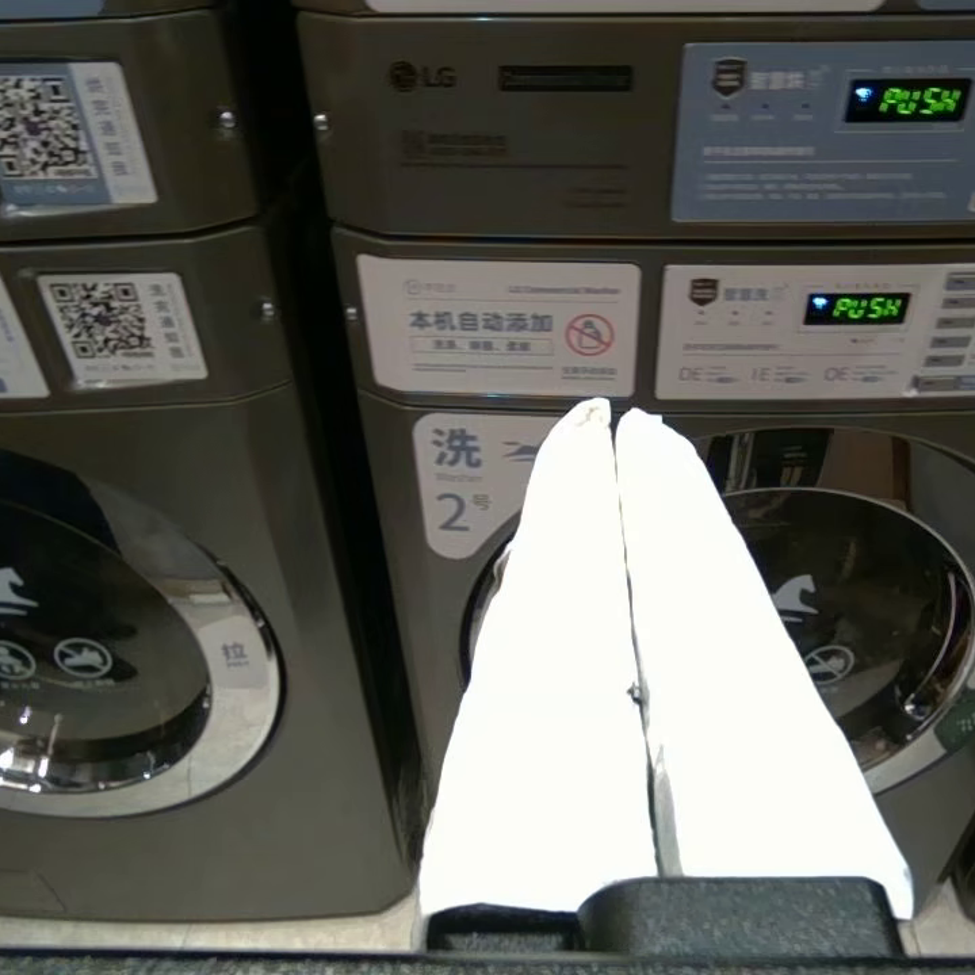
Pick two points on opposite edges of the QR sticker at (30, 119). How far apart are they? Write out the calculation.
True size ≈ 6.1 cm
Opposite edges: (29, 75), (33, 179)
Apparent size = √((33 − 29)² + (179 − 75)²) = 104 px
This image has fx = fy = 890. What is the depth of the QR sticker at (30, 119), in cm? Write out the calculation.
Distance from the camera = focal length × true size ÷ apparent size = 890 × 6.1 ÷ 104 = 52.2 cm
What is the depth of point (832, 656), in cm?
85.1
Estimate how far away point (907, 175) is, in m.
0.54
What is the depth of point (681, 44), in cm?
49.7
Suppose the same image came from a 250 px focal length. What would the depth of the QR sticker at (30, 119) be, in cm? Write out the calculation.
Distance from the camera = focal length × true size ÷ apparent size = 250 × 6.1 ÷ 104 = 14.7 cm
